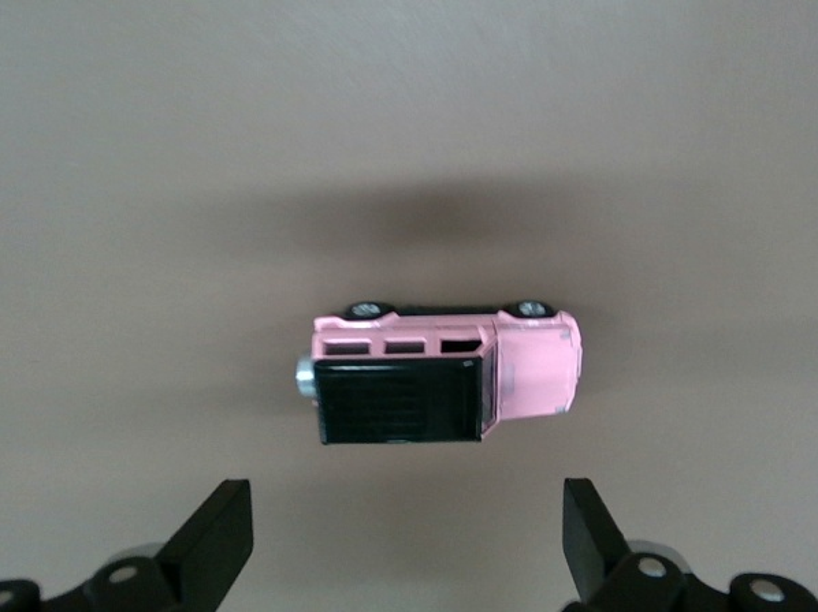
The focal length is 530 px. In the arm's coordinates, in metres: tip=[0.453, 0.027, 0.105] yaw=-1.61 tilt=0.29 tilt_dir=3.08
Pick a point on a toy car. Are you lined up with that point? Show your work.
Toy car: at (405, 373)
Spot straight below the gripper: (417, 385)
Gap right in the picture ≈ -0.004 m
Gap up in the picture ≈ 0.006 m
Picture right, in the arm's axes = (cos(yaw), sin(yaw)) = (cos(-1.61), sin(-1.61)) = (-0.039, -0.999)
Picture up, in the arm's axes = (-sin(yaw), cos(yaw)) = (0.999, -0.039)
Move = gap right × picture right + gap up × picture up = -0.004 × (-0.039, -0.999) + 0.006 × (0.999, -0.039) = (0.006, 0.004) m
Goal = tip + move = (0.453, 0.027) + (0.006, 0.004) = (0.459, 0.031) m
Distance to move = √(0.006² + 0.004²) = 0.007 m
Lined up (within 0.02 m)? 0.007 < 0.02, so yes
